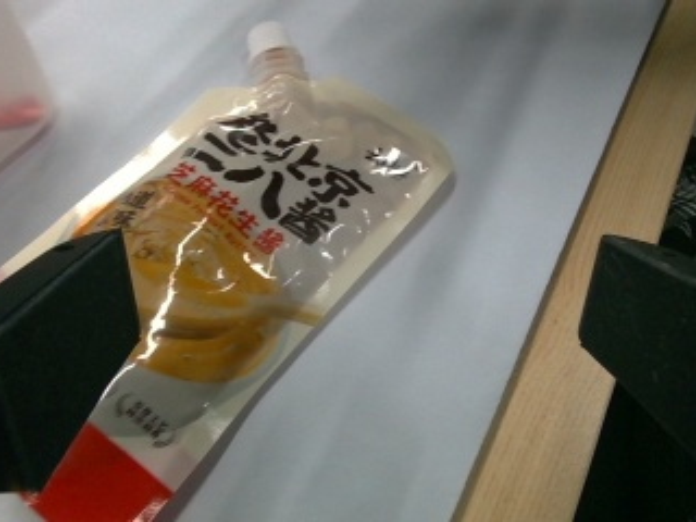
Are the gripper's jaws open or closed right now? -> Open, with a wide gap
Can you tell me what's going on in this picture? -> A shiny packet with a white cap and Chinese writing lies on a pale surface with a wooden edge, between the dark jaws of a gripper.
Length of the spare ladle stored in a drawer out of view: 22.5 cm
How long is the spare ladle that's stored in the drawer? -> The spare ladle is 22.5 cm long.
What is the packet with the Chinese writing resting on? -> A pale, whitish surface
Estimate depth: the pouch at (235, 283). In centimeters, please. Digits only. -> 13.5
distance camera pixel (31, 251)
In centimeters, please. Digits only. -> 15.1
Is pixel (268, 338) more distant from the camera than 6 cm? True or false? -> True
